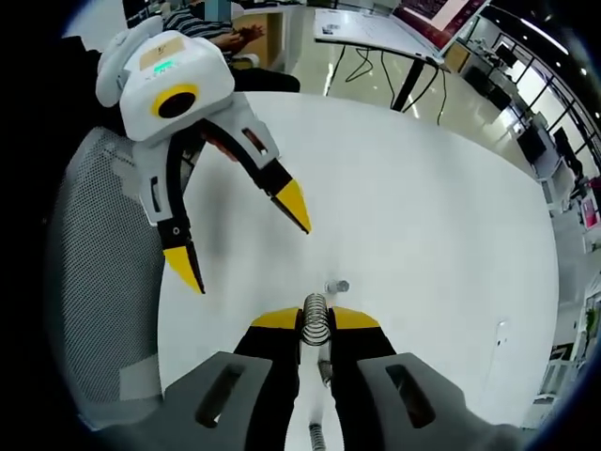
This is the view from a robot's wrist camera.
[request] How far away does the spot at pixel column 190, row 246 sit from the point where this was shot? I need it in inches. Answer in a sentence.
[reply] Along the camera's viewing axis, the spot at pixel column 190, row 246 is 5.4 in out.
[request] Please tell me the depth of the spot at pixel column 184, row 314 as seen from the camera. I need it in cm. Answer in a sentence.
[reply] The range from the camera to the spot at pixel column 184, row 314 is 19.8 cm.
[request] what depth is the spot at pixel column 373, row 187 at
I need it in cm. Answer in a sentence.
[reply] The estimated depth of the spot at pixel column 373, row 187 from the camera is 28.1 cm.
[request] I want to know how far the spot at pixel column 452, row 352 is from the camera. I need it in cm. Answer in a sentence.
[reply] Measured from the camera, the spot at pixel column 452, row 352 is 19.5 cm away.
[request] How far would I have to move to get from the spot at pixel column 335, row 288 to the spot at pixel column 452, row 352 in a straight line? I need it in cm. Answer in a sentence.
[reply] The direct distance between the spot at pixel column 335, row 288 and the spot at pixel column 452, row 352 works out to 23.8 cm.
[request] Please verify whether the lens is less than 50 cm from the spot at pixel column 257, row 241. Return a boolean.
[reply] true
